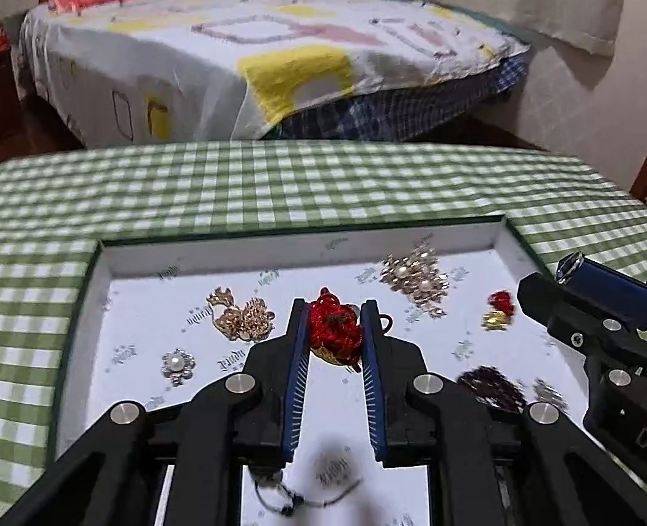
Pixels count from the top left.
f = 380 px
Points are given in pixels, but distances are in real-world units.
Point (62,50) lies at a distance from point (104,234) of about 1.11 metres.
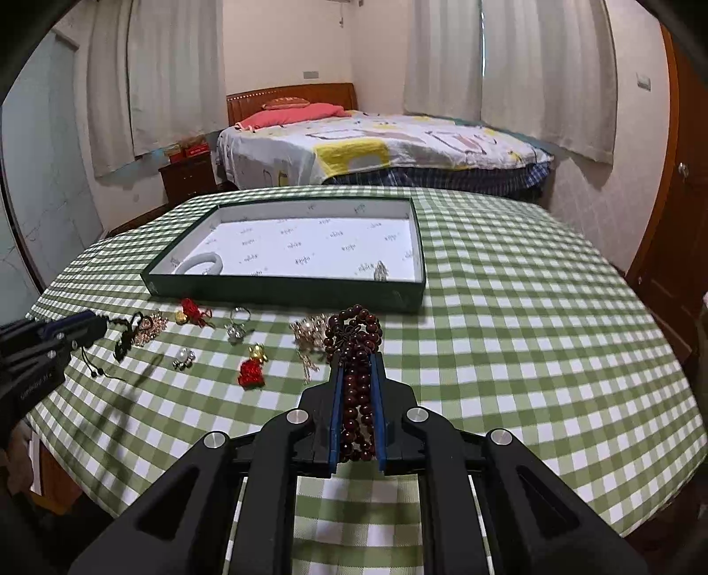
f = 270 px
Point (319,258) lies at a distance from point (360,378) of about 0.24 metres.
